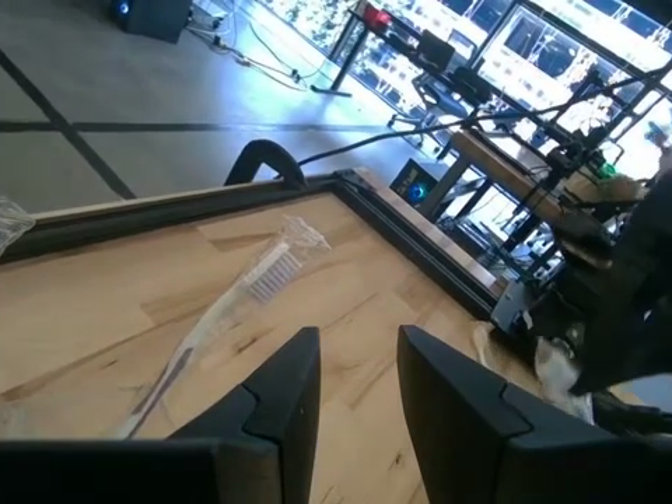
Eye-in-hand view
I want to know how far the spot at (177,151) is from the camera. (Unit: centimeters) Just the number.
235.4

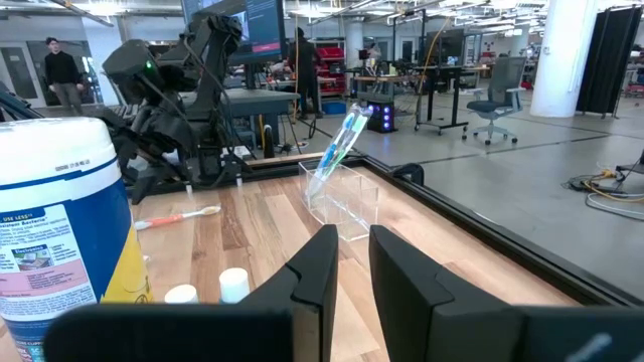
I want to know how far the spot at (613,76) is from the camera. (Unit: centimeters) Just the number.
482.1

